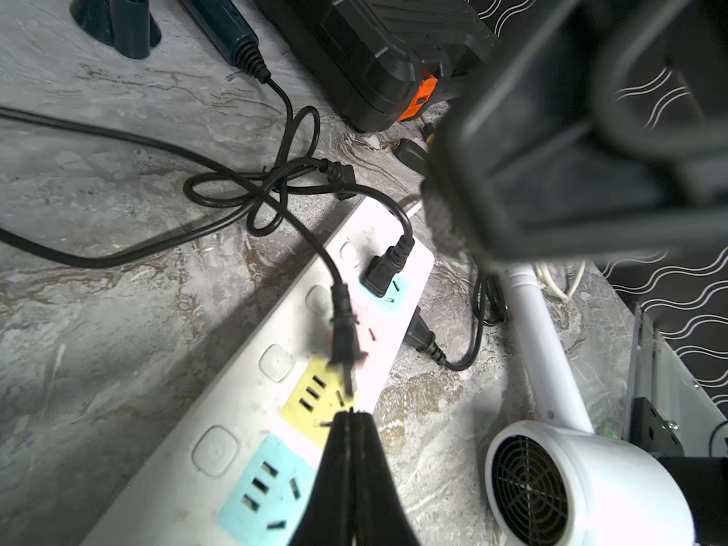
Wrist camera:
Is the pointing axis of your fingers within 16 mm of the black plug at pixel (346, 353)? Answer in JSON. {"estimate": false}
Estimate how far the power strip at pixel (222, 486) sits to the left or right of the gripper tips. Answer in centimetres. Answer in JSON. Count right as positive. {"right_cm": -5.4}
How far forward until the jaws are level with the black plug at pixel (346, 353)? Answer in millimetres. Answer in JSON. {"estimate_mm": 61}
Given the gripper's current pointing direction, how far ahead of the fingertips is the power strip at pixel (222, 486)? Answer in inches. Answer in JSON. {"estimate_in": 0.3}
